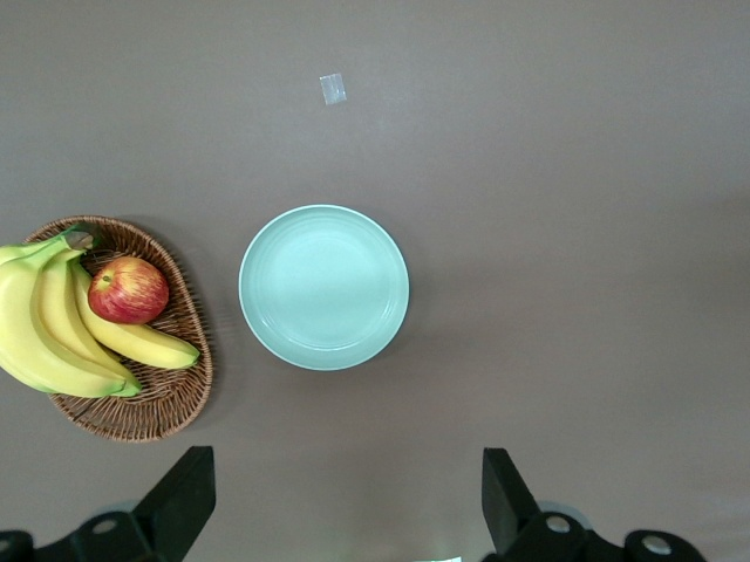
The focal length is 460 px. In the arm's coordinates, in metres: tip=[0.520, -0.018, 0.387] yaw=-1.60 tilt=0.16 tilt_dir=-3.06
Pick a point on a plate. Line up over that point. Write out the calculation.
Plate: at (324, 278)
Going straight down, the gripper lands at: (363, 259)
Gap right in the image ≈ -0.047 m
Gap up in the image ≈ -0.021 m
Image right, in the arm's axes = (cos(yaw), sin(yaw)) = (cos(-1.60), sin(-1.60)) = (-0.029, -1.000)
Image up, in the arm's axes = (-sin(yaw), cos(yaw)) = (1.000, -0.029)
Move = gap right · image right + gap up · image up = -0.047 · (-0.029, -1.000) + (-0.021) · (1.000, -0.029) = (-0.020, 0.048) m
New position = tip + move = (0.520, -0.018) + (-0.020, 0.048) = (0.500, 0.030) m
Distance to move = √((-0.020)² + 0.048²) = 0.052 m
Lined up to begin with (within 0.02 m)? 0.052 ≥ 0.02, so no
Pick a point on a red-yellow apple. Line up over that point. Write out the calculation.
Red-yellow apple: at (129, 293)
Going straight down, the gripper lands at: (363, 259)
Gap right in the image ≈ -0.246 m
Gap up in the image ≈ -0.017 m
Image right, in the arm's axes = (cos(yaw), sin(yaw)) = (cos(-1.60), sin(-1.60)) = (-0.029, -1.000)
Image up, in the arm's axes = (-sin(yaw), cos(yaw)) = (1.000, -0.029)
Move = gap right · image right + gap up · image up = -0.246 · (-0.029, -1.000) + (-0.017) · (1.000, -0.029) = (-0.010, 0.246) m
New position = tip + move = (0.520, -0.018) + (-0.010, 0.246) = (0.510, 0.228) m
Distance to move = √((-0.010)² + 0.246²) = 0.246 m
Lined up to begin with (within 0.02 m)? 0.246 ≥ 0.02, so no
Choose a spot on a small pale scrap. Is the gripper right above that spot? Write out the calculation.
Small pale scrap: at (334, 94)
Going straight down, the gripper lands at: (363, 259)
Gap right in the image ≈ -0.027 m
Gap up in the image ≈ 0.186 m
Image right, in the arm's axes = (cos(yaw), sin(yaw)) = (cos(-1.60), sin(-1.60)) = (-0.029, -1.000)
Image up, in the arm's axes = (-sin(yaw), cos(yaw)) = (1.000, -0.029)
Move = gap right · image right + gap up · image up = -0.027 · (-0.029, -1.000) + 0.186 · (1.000, -0.029) = (0.187, 0.022) m
New position = tip + move = (0.520, -0.018) + (0.187, 0.022) = (0.707, 0.004) m
Distance to move = √(0.187² + 0.022²) = 0.188 m
Lined up (within 0.02 m)? 0.188 ≥ 0.02, so no
